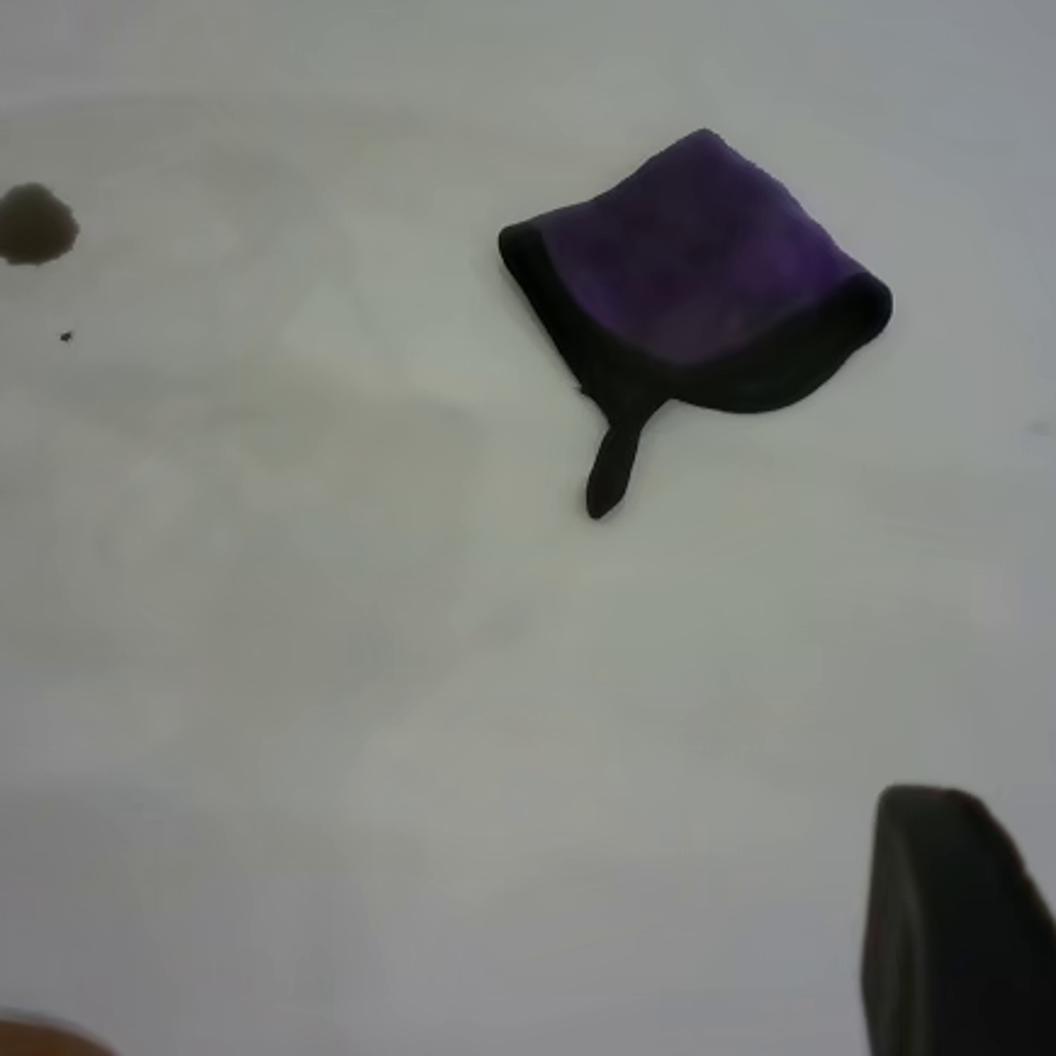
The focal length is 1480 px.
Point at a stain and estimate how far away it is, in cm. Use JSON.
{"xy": [30, 222], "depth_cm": 59.5}
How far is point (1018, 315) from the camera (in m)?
0.59
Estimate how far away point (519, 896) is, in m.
0.46
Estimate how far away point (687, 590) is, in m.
0.52
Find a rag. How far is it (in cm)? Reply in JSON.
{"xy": [699, 281], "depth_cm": 57.6}
